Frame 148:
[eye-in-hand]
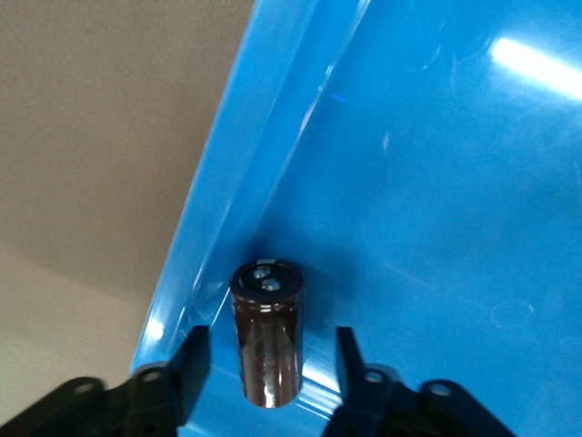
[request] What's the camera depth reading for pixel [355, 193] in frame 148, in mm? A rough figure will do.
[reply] 133
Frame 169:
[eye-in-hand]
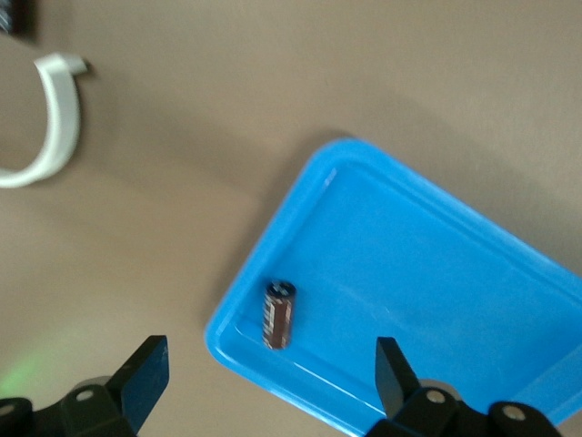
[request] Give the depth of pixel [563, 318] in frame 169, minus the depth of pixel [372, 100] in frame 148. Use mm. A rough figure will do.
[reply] 200
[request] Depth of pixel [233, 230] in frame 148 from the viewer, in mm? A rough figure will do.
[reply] 127
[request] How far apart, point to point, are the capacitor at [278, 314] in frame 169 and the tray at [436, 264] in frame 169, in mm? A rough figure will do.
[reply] 151
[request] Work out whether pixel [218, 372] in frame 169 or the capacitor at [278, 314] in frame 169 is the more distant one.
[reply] pixel [218, 372] in frame 169
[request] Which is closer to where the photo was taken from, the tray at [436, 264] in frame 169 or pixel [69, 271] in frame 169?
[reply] tray at [436, 264] in frame 169
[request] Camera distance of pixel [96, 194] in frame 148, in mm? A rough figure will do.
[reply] 156
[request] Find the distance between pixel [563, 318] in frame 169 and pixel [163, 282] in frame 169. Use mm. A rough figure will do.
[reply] 386
